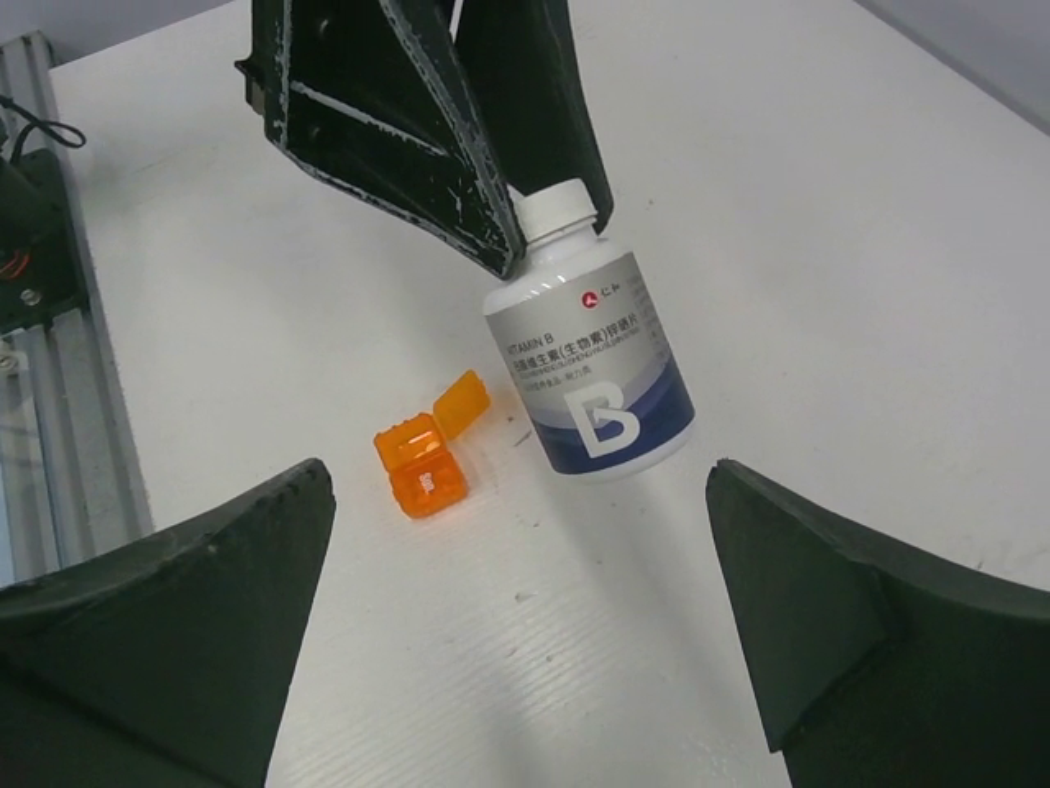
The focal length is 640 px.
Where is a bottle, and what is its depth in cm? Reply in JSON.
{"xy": [578, 332], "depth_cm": 18.1}
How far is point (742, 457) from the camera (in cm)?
38.8
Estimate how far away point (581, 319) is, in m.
0.18
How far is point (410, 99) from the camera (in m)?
0.17
